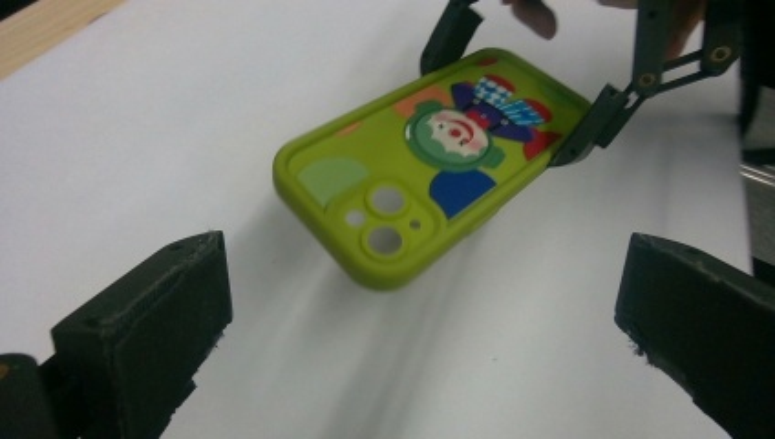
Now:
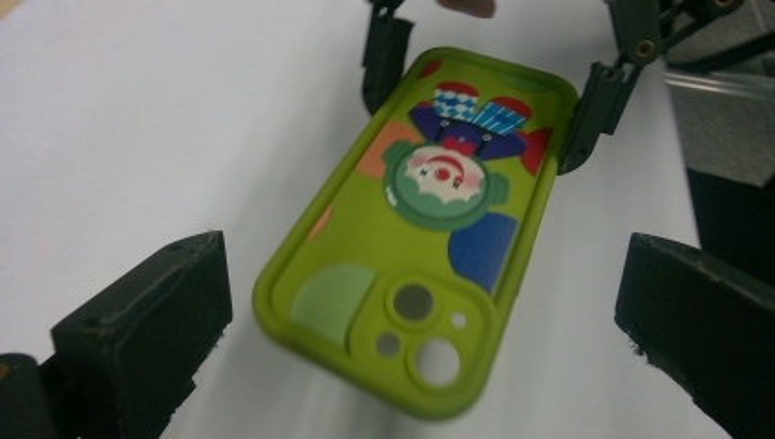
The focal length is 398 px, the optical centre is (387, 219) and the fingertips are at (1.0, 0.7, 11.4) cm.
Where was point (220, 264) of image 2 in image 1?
[395, 241]
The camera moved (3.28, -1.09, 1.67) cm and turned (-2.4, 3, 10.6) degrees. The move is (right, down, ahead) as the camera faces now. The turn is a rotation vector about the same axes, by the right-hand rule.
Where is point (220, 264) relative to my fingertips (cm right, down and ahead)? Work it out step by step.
Match in image 1: (395, 241)
Lens distortion: small
With the camera's turn undone = (395, 241) rotated by (2.4, -3, -10.6) degrees = (377, 224)
Shift in x = 377 - 220 = 157 px
Pixels from centre = 377 - 387 = -10 px
Depth = (focal length × move right - pixels from centre × move ahead) / shift = (398 × 3.28 - (-10) × 1.67) / 157 = (1305.44 - (-16.7)) / 157 = 1322.14 / 157 = 8.4 cm
Right of the camera = (x - centre x) × depth / focal length = (220 - 387) × 8.4 / 398 = -3.5 cm
Down from the camera = (y - centre y) × depth / focal length = (264 - 219) × 8.4 / 398 = 0.9 cm
Offset = (right, down, depth) - fingertips = (-3.5, 0.9, 8.4) - (1.0, 0.7, 11.4) = (-4.5, 0.2, -3.0) cm
Would the fingertips close on that exact spot? maybe
